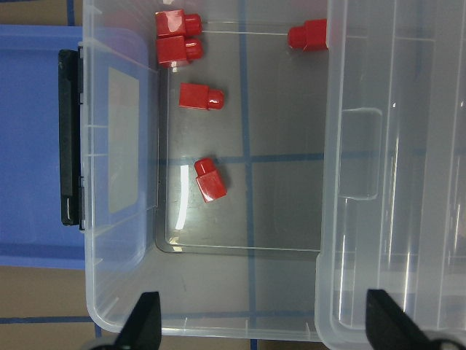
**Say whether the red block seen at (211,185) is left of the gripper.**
yes

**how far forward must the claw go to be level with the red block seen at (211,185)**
296 millimetres ahead.

